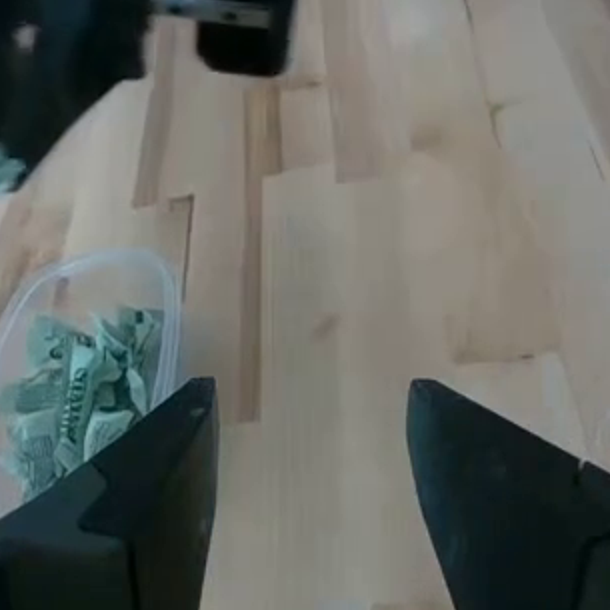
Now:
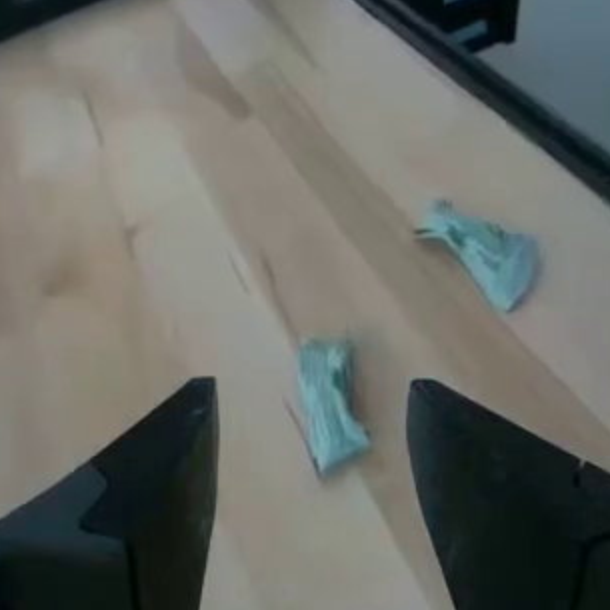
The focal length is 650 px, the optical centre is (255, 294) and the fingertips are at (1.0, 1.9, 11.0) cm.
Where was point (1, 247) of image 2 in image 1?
[373, 101]
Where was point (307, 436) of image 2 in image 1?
out of view
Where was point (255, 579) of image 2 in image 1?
[585, 416]
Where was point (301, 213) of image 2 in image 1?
out of view
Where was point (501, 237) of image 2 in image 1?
out of view
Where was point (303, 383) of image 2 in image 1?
out of view
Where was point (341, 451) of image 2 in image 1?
out of view
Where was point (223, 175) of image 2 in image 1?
[592, 70]
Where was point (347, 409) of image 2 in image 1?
out of view
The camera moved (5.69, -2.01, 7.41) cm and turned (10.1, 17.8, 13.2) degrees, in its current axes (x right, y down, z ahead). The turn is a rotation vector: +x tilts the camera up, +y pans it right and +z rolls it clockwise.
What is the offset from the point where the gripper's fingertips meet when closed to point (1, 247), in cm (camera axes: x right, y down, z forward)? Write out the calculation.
In image 1: (373, 101)
Lens distortion: small
Corrected for the turn = (373, 101) rotated by (-10.1, -17.8, -13.2) degrees = (137, 222)
Disparity in x = 137 - 1 = 136 px
Pixels from centre = 137 - 255 = -118 px
Depth = (focal length * move right - pixels from centre * move ahead) / disparity = (650 * 5.69 - (-118) * 7.41) / 136 = (3698.5 - (-874.38)) / 136 = 4572.88 / 136 = 33.6 cm
Right of the camera = (x - centre x) * depth / focal length = (1 - 255) * 33.6 / 650 = -13.1 cm
Down from the camera = (y - centre y) * depth / focal length = (247 - 294) * 33.6 / 650 = -2.4 cm
Offset = (right, down, depth) - fingertips = (-13.1, -2.4, 33.6) - (1.0, 1.9, 11.0) = (-14.1, -4.3, 22.6) cm
Would the fingertips close on that exact spot? no
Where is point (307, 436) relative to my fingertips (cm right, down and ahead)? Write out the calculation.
In image 1: out of view, so can't triangulate
Estimated depth ~ 22.4 cm
Right of the camera = (x - centre x) * depth / focal length = (307 - 255) * 22.4 / 650 = 1.8 cm
Down from the camera = (y - centre y) * depth / focal length = (436 - 294) * 22.4 / 650 = 4.9 cm
Offset = (right, down, depth) - fingertips = (1.8, 4.9, 22.4) - (1.0, 1.9, 11.0) = (0.8, 3.0, 11.4) cm
Would the fingertips close on that exact spot? no
